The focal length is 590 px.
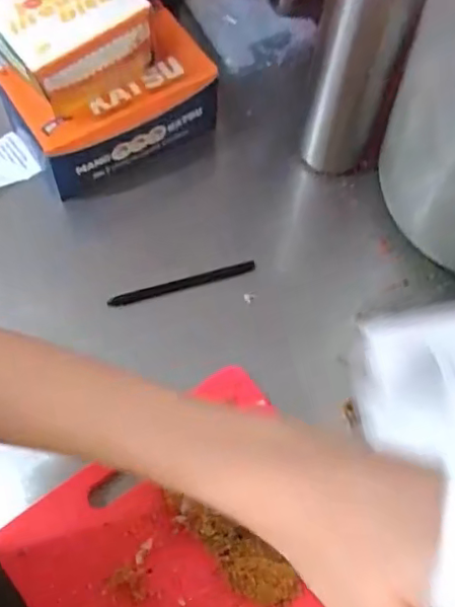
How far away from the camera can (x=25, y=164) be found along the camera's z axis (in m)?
0.610

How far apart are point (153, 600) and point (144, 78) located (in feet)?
1.496

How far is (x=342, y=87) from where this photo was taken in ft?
1.825

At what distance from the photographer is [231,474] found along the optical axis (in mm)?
201

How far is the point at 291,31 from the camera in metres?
0.690

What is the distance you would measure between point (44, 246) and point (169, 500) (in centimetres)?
31.2

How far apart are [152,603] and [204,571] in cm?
4.5

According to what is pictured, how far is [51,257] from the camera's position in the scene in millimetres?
625

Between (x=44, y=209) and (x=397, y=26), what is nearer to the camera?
(x=397, y=26)

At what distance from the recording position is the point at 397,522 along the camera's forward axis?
18.0 centimetres

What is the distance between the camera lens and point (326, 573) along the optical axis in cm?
17.9

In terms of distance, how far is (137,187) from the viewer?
2.002 feet

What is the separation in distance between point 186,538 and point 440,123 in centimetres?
35.5

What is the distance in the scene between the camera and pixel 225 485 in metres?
0.199

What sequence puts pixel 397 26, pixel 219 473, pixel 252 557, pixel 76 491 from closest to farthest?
pixel 219 473, pixel 252 557, pixel 76 491, pixel 397 26

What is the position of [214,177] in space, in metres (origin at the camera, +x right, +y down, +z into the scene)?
(-0.015, -0.121, 0.647)

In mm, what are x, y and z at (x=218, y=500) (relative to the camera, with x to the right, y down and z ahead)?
(-3, 70, 197)

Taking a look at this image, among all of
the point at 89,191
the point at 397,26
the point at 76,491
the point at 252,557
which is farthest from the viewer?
the point at 89,191

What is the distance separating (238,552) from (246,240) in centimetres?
38.3

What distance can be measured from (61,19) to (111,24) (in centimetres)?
4.4

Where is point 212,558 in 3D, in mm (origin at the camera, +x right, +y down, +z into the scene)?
(-11, 191, 409)

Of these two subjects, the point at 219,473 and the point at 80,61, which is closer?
the point at 219,473

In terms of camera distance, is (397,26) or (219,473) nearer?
(219,473)
